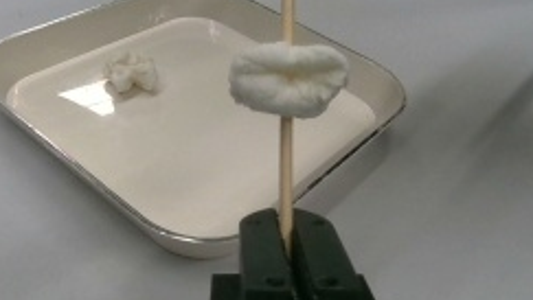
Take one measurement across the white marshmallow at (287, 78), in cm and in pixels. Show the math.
Real size ≈ 1.4 cm
Endpoints: (284, 114), (290, 46)
Apparent size = √((290 - 284)² + (114 - 46)²) = 68 px
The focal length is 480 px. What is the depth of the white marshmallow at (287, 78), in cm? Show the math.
Depth = focal length · real size / apparent size = 480 · 1.4 / 68 = 9.9 cm
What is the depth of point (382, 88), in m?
0.23
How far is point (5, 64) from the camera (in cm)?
20.9
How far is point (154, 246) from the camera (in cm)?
16.9
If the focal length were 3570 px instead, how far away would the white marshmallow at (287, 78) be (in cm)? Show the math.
Depth = focal length · real size / apparent size = 3570 · 1.4 / 68 = 73.5 cm
